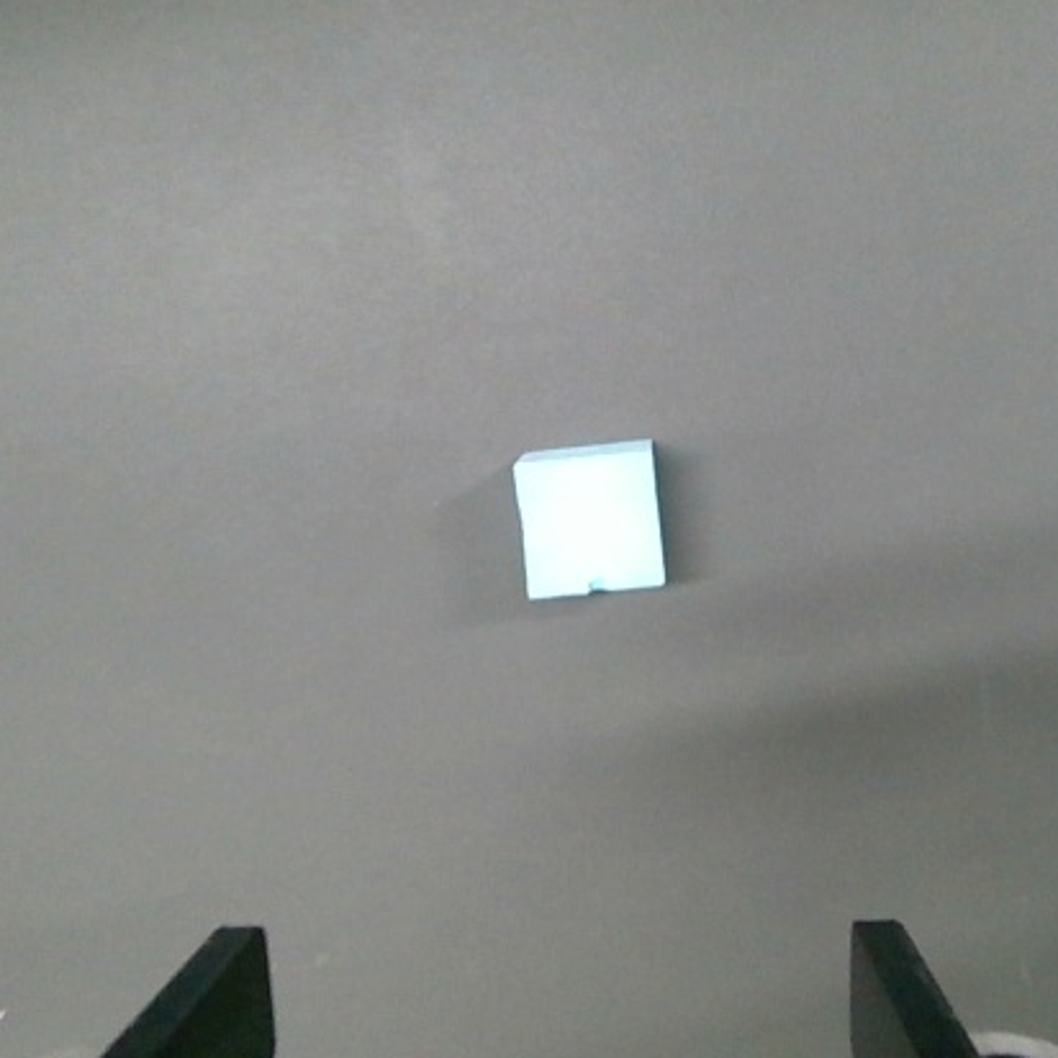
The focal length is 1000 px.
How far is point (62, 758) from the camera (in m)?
0.51
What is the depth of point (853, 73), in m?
0.44
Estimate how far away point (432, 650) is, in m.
0.50
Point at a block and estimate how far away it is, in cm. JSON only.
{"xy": [586, 499], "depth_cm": 42.9}
